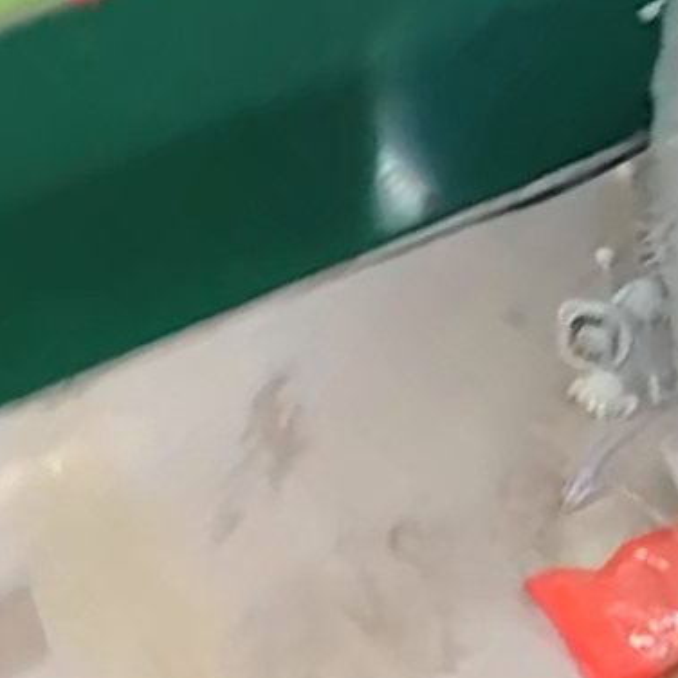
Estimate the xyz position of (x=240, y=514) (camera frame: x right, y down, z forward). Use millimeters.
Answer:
(-66, 116, 725)

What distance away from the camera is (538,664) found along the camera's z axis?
671 millimetres

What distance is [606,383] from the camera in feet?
2.51

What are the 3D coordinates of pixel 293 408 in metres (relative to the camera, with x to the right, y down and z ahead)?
(-0.034, 0.048, 0.766)

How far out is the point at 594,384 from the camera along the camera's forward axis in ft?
2.51

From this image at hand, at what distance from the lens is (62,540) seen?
2.275 ft

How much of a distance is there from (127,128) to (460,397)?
55.3 centimetres

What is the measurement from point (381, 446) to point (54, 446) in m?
0.22

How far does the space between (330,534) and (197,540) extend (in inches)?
3.43

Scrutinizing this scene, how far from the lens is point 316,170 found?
1.14m

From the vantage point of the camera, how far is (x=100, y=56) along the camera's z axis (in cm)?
111.8

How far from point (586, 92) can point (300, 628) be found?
69.6 cm

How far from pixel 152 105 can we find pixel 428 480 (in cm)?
57.9

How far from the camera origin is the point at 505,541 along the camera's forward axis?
0.72 meters

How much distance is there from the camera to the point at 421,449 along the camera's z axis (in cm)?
76.1

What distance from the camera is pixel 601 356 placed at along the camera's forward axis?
2.620 ft

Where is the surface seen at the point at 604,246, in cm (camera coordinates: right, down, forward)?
(19.1, -6.9, 83.9)

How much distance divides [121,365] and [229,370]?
7.7cm
